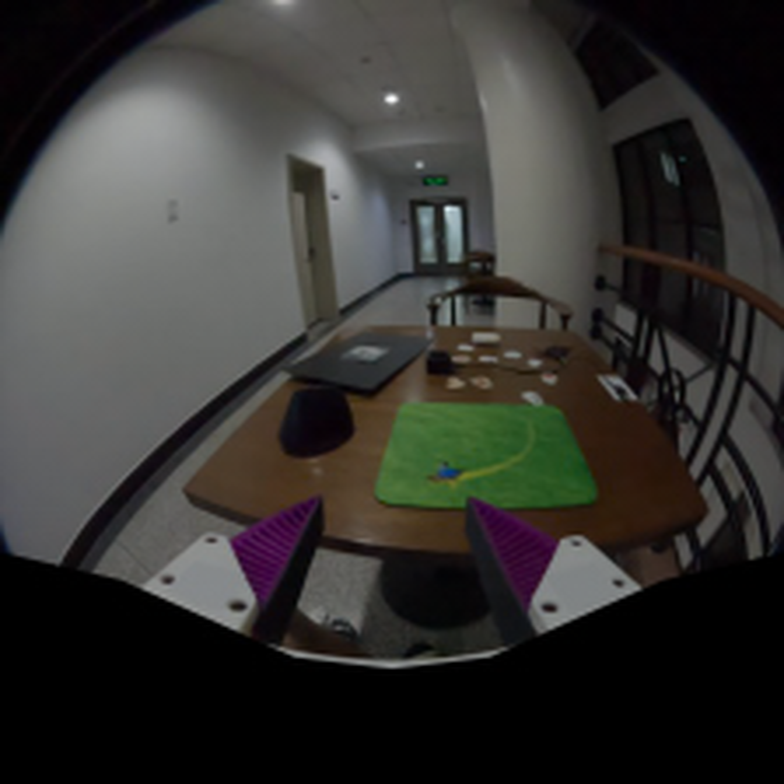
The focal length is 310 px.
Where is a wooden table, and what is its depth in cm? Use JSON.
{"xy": [264, 474], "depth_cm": 36.0}
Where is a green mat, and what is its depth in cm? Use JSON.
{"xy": [474, 453], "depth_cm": 37.0}
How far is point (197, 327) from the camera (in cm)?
172.1
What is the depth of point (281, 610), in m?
0.077
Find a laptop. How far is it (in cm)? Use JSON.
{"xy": [351, 358], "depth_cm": 65.4}
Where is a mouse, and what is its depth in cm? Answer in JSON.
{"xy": [316, 418], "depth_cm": 39.8}
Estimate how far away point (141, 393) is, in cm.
131.1
